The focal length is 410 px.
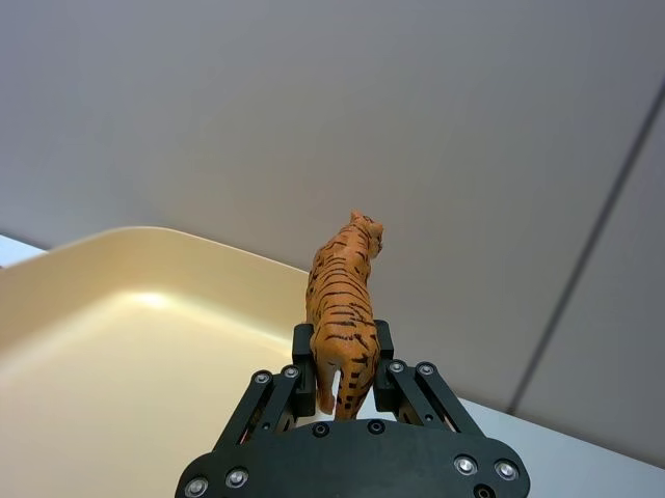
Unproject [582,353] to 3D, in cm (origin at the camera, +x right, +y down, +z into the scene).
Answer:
(21.4, 8.8, 34.5)

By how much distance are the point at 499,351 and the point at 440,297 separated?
73 millimetres

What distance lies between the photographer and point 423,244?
357 mm

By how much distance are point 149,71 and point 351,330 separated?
0.350 meters

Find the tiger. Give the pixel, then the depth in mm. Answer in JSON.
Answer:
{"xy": [345, 301], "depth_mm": 163}

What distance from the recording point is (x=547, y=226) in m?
0.320

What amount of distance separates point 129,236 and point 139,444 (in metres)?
0.206

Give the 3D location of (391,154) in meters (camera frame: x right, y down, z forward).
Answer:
(0.050, -0.079, 0.339)

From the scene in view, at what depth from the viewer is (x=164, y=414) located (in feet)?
1.053

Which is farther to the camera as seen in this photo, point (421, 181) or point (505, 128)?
point (421, 181)

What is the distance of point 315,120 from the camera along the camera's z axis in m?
0.349

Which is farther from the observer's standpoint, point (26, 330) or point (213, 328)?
point (213, 328)

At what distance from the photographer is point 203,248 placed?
1.369ft

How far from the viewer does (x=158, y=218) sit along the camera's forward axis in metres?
0.441

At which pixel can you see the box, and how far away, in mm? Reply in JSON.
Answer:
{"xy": [126, 312], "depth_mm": 413}

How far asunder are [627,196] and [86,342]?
46.0 cm

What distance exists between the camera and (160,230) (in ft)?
1.390

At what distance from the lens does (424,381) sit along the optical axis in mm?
145

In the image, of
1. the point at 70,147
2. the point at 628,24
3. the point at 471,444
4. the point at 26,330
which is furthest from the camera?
the point at 70,147
